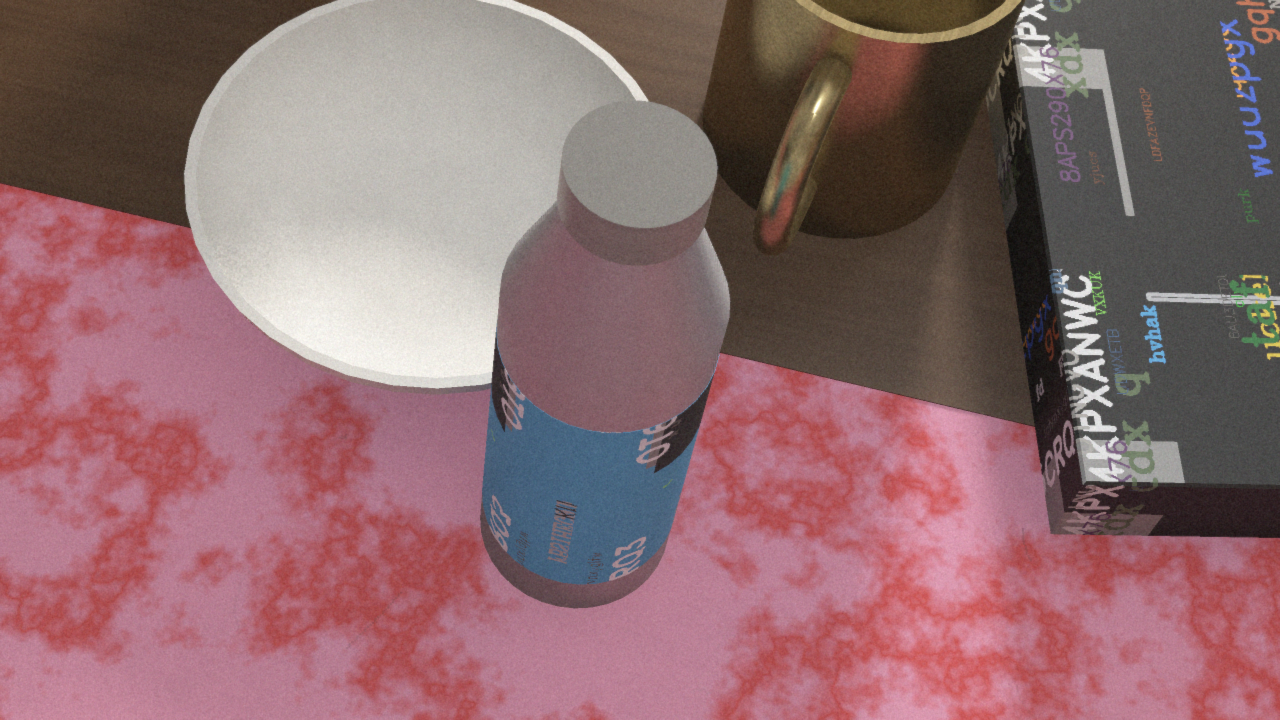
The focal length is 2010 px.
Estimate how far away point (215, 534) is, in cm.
50.8
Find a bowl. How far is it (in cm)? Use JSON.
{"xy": [388, 178], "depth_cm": 56.3}
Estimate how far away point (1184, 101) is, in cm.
57.3
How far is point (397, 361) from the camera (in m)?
0.528
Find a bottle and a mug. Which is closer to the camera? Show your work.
Bottle: at (603, 359), depth ≈ 40.8 cm
Mug: at (870, 97), depth ≈ 51.8 cm
Depths: 40.8 < 51.8
Closer: bottle
